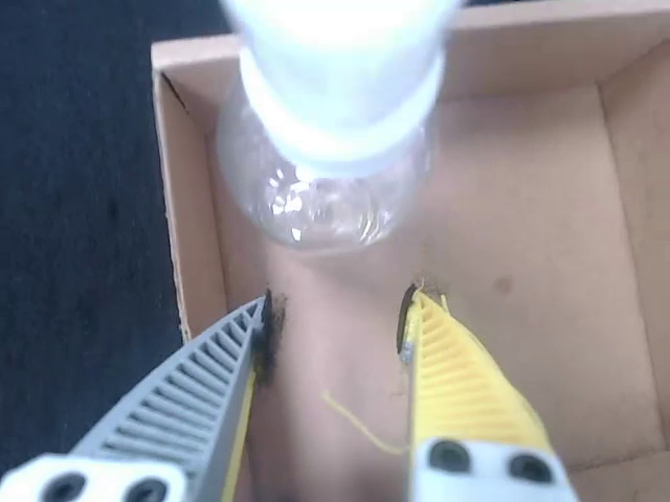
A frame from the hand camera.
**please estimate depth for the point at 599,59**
18.0 centimetres.

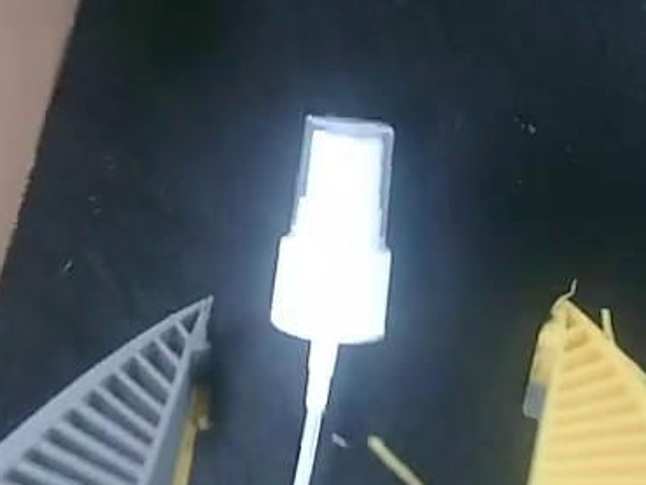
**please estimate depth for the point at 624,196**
16.8 centimetres.

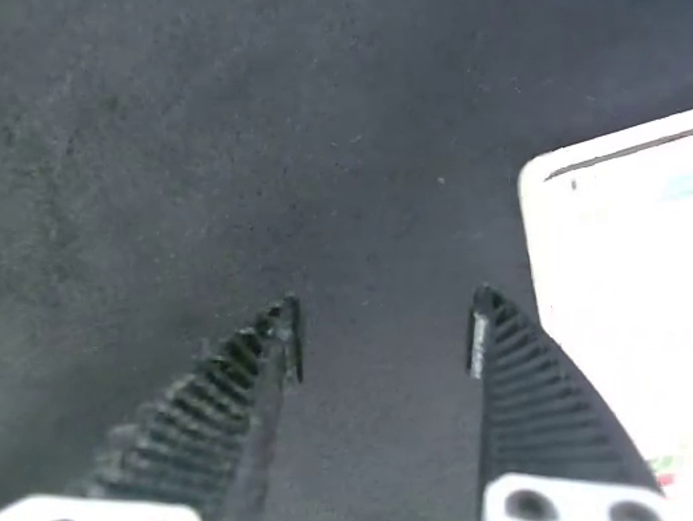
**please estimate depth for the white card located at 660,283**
19.3 centimetres.

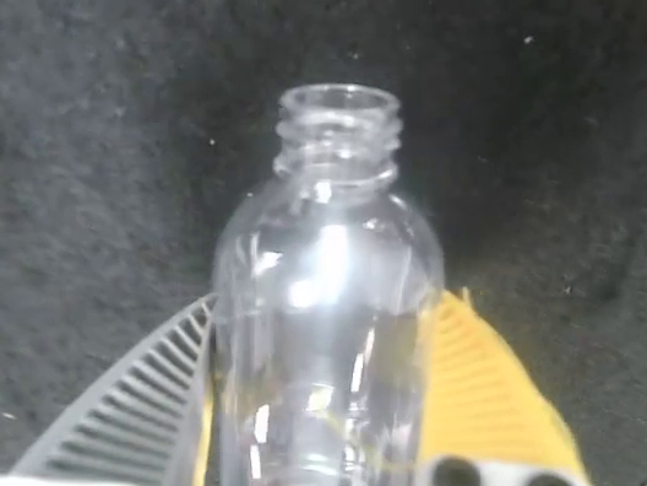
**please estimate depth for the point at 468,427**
9.1 centimetres.

